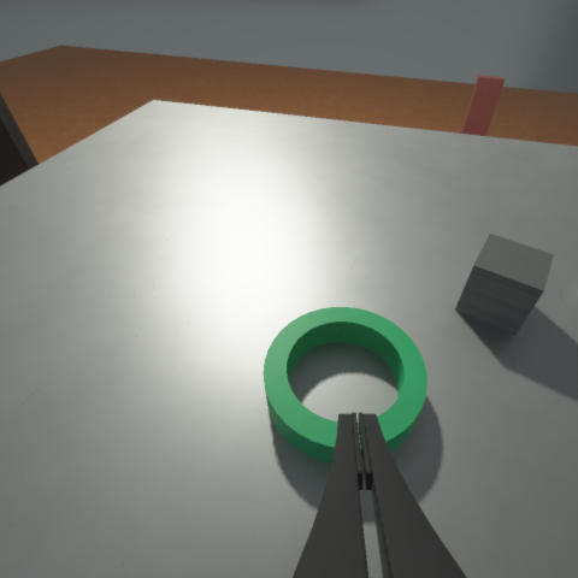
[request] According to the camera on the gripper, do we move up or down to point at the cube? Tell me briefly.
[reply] Up.
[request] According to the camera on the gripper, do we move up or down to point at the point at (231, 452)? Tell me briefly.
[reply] Down.
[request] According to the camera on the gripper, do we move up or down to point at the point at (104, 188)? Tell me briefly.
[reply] Up.
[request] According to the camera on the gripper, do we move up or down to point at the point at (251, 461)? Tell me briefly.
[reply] Down.
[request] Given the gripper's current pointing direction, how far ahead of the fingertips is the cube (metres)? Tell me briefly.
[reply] 0.116 m.
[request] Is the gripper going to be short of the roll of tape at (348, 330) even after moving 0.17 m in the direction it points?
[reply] No
